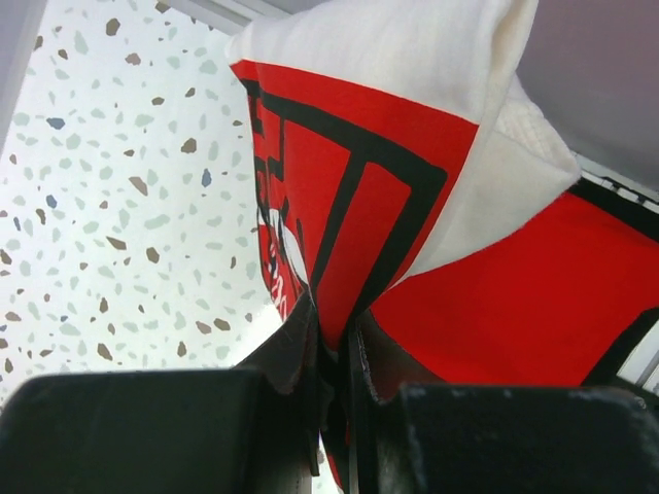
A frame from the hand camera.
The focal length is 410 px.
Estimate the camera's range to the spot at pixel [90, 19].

16.9 inches

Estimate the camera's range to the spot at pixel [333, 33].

4.5 inches

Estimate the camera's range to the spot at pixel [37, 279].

19.0 inches

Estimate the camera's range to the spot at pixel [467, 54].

3.9 inches

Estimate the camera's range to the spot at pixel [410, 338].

13.5 inches

